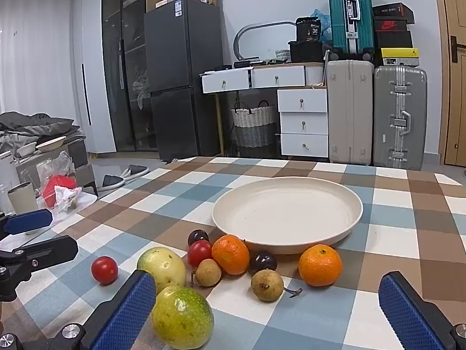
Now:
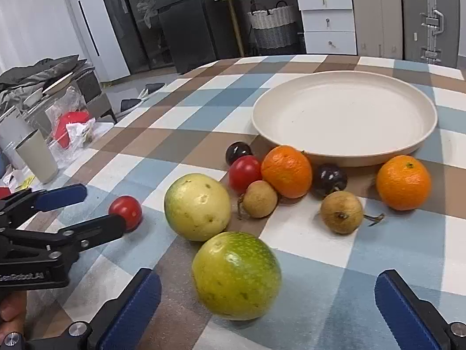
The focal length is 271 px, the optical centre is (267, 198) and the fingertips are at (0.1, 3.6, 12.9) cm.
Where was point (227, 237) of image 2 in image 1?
[177, 287]
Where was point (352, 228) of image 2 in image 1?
[274, 297]
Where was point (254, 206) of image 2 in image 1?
[202, 276]
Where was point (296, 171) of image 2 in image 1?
[235, 253]
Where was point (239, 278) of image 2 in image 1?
[181, 313]
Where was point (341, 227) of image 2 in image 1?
[264, 295]
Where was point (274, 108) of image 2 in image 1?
[231, 206]
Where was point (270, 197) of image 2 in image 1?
[215, 271]
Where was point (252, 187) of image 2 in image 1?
[203, 263]
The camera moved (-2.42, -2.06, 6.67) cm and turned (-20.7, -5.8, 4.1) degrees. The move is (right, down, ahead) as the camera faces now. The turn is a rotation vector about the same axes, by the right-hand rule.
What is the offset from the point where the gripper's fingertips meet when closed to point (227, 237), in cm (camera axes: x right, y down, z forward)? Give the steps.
Same point in image 1: (177, 287)
Lens distortion: too large to triangulate
Depth ~ 13.8 cm
Right of the camera = (x - centre x) * depth / focal length = (227 - 267) * 13.8 / 271 = -2.0 cm
Down from the camera = (y - centre y) * depth / focal length = (237 - 198) * 13.8 / 271 = 2.0 cm
Offset = (right, down, depth) - fingertips = (-2.0, 2.0, 13.8) - (0.1, 3.6, 12.9) = (-2.1, -1.6, 0.9) cm
Would the fingertips close on that exact spot? maybe
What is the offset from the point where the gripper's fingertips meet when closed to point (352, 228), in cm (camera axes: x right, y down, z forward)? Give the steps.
Same point in image 1: (274, 297)
Lens distortion: too large to triangulate
Depth ~ 17.4 cm
Right of the camera ~ 5.7 cm
Down from the camera ~ 2.0 cm
Offset = (right, down, depth) - fingertips = (5.7, 2.0, 17.4) - (0.1, 3.6, 12.9) = (5.6, -1.6, 4.5) cm
Would the fingertips close on that exact spot? no
